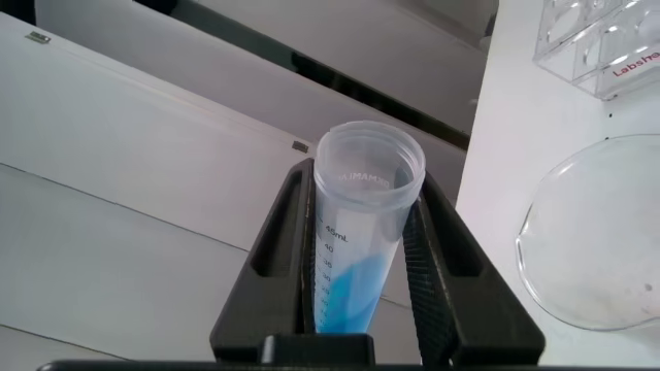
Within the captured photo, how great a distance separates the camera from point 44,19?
3.468ft

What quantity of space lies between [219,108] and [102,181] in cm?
46.8

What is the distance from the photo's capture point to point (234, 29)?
147.9 cm

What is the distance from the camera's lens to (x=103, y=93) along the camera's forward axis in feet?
2.893

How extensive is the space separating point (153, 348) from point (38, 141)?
0.711 m

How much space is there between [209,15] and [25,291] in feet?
4.008

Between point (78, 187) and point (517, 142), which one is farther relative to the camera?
point (78, 187)

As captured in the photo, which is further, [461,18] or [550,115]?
[461,18]

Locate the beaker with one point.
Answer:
[598,248]

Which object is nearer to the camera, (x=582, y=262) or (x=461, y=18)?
(x=582, y=262)

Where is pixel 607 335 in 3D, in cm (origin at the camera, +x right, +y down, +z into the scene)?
(17.5, 9.3, 20.4)

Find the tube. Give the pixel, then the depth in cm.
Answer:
(356,237), 10.6 cm

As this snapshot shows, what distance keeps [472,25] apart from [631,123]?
2.031m

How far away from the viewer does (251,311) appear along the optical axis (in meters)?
0.070

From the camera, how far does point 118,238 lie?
3.411 ft

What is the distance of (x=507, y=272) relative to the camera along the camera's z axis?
0.293 metres

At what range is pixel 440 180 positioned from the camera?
123.0cm

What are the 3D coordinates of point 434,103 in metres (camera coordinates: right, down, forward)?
(0.534, -0.390, 1.605)

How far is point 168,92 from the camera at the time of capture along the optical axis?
2.886 feet
